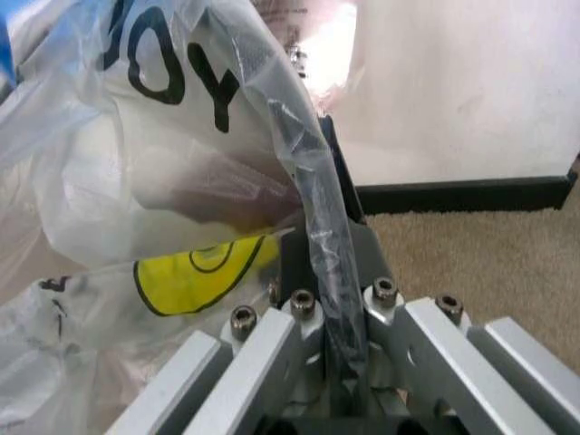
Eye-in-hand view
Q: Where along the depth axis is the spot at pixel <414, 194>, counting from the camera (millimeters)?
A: Estimated at 494 millimeters.
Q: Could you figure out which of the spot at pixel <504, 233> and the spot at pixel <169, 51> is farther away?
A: The more distant is the spot at pixel <504, 233>.
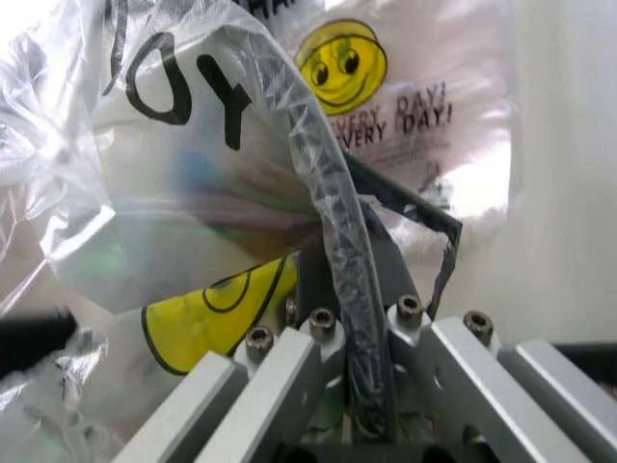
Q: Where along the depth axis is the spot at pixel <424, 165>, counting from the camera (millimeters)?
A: Estimated at 343 millimeters.
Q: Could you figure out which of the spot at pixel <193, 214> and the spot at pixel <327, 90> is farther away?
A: The more distant is the spot at pixel <327, 90>.
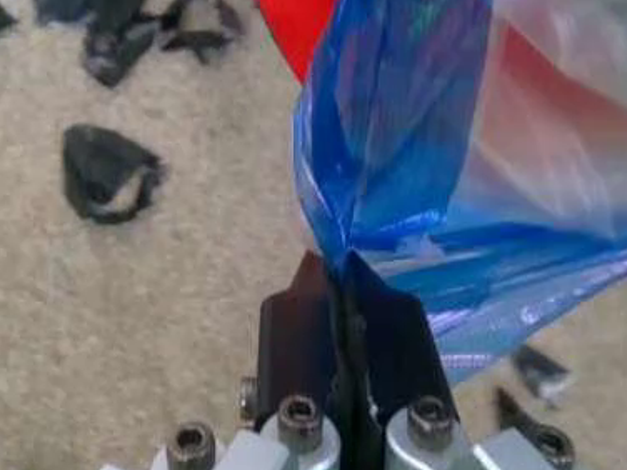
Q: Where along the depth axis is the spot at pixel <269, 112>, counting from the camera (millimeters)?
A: Estimated at 405 millimeters.
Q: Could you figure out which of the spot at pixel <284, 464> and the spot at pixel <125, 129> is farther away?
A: The more distant is the spot at pixel <125, 129>.
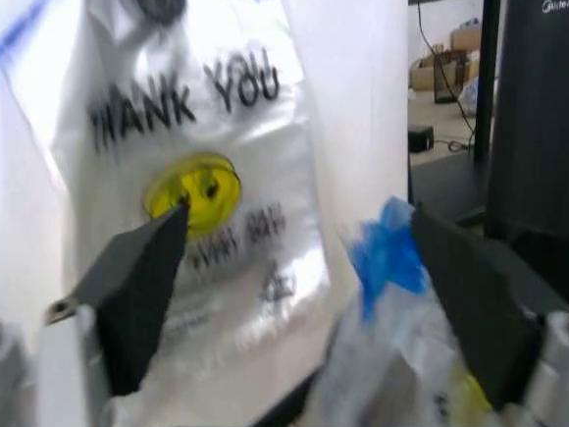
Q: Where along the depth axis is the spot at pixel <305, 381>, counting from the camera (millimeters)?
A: Estimated at 572 millimeters.
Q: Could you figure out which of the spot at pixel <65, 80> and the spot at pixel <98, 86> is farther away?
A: The more distant is the spot at pixel <98, 86>.
